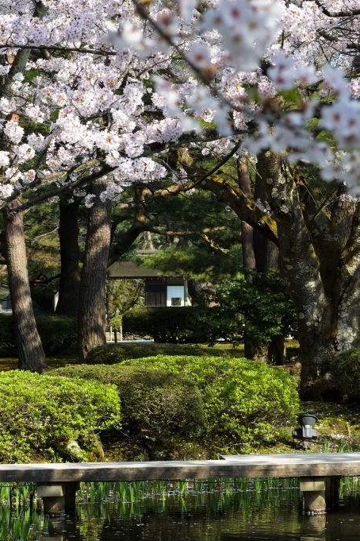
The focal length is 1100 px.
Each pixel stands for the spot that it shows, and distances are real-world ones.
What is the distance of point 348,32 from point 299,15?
8.57ft

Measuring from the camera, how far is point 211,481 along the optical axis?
1443cm

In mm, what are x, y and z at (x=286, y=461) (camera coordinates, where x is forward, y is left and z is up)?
(11155, -1086, -1946)

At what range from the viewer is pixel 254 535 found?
10548 mm

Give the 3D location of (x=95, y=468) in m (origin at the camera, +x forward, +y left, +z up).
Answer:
(11.05, 0.85, -1.99)

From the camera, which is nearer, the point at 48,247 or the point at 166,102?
the point at 166,102

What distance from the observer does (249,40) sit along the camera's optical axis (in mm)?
2958

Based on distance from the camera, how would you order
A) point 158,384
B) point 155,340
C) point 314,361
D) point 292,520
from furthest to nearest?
1. point 155,340
2. point 314,361
3. point 158,384
4. point 292,520

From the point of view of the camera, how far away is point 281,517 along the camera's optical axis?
11.7 metres

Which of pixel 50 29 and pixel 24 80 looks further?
pixel 24 80

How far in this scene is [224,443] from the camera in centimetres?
1469

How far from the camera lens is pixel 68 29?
37.9ft

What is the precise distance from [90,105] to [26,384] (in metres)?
3.38

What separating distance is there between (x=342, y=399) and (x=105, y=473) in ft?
22.2

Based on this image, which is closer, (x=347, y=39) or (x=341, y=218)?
(x=347, y=39)

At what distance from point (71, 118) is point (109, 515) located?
437 cm

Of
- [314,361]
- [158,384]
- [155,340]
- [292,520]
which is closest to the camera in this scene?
[292,520]

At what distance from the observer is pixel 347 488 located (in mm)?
13939

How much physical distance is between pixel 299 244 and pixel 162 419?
4357 millimetres

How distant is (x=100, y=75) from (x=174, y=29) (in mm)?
1056

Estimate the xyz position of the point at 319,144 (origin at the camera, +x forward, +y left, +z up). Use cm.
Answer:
(307, -39, 35)

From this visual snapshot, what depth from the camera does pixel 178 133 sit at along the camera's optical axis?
1274 centimetres

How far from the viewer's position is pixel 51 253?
36214 millimetres
